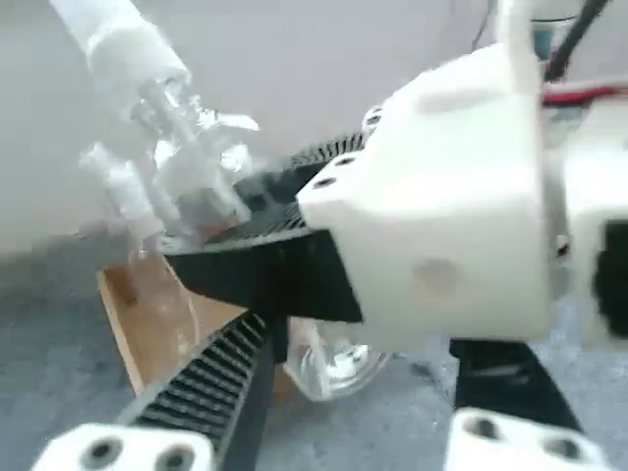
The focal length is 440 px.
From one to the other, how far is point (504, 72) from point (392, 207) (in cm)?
3.7

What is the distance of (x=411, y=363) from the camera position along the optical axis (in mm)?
301

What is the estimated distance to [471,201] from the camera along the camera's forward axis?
0.252 feet

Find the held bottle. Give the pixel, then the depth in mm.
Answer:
(186,167), 122 mm

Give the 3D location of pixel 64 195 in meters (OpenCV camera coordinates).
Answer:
(-0.243, -0.039, 0.434)

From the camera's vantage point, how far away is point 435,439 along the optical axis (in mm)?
258

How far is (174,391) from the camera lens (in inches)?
3.52

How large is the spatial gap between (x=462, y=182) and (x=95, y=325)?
35.5 cm

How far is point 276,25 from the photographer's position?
1.552 ft

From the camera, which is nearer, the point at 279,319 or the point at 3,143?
the point at 279,319

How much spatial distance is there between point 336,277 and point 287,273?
1.2 cm

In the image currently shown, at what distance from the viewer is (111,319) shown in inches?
12.03

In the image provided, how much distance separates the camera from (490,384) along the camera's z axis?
86 millimetres

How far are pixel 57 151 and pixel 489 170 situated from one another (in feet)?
1.422

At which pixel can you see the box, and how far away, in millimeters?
(147, 323), 350 millimeters

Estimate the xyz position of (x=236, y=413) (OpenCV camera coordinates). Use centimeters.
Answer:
(-1.5, 3.4, 8.6)

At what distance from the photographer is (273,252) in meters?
0.101

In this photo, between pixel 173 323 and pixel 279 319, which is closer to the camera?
pixel 279 319

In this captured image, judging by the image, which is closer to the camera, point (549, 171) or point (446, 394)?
point (549, 171)
